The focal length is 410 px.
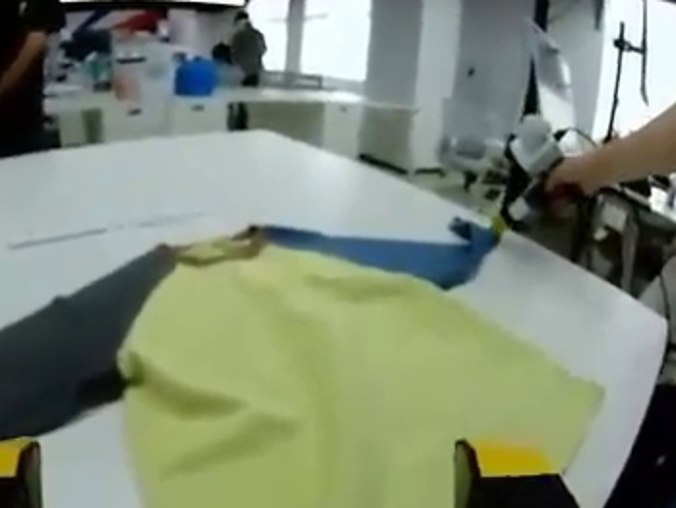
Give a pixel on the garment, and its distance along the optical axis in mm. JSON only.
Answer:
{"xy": [328, 417], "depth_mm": 255}

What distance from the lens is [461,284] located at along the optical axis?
0.476 metres

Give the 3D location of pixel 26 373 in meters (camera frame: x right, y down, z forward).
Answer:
(-0.221, 0.087, 0.225)

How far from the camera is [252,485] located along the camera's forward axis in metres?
0.198

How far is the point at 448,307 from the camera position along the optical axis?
0.402 metres

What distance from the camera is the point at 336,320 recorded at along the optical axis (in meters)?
0.359

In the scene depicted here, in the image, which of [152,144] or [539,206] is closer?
[539,206]

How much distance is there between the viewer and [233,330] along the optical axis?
0.321 metres

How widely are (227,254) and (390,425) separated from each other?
0.265 m

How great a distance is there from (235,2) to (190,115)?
453.7 centimetres

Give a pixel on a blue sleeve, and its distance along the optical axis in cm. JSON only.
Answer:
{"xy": [386, 253], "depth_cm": 51.9}

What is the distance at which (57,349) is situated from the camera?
0.839 feet

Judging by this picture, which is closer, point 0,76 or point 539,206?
point 539,206

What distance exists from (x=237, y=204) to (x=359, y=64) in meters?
4.788

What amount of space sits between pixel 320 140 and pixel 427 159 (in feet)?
5.556

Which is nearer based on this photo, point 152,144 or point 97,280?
point 97,280

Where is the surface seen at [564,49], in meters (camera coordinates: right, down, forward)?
(2.535, -2.123, 3.506)

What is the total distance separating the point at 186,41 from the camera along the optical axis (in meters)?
5.265

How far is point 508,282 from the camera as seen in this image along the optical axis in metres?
0.503
